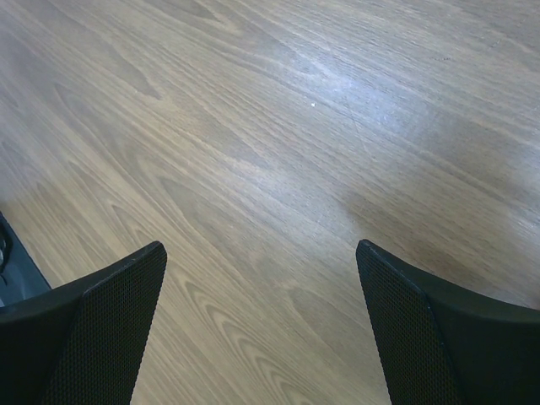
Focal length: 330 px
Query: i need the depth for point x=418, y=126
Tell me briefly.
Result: Along the camera's viewing axis, point x=418, y=126 is 18.6 centimetres out.
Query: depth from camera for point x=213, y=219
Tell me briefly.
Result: The range from the camera to point x=213, y=219 is 27.5 centimetres.
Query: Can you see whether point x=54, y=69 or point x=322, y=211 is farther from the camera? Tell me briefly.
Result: Between point x=54, y=69 and point x=322, y=211, the object deeper in the scene is point x=54, y=69.
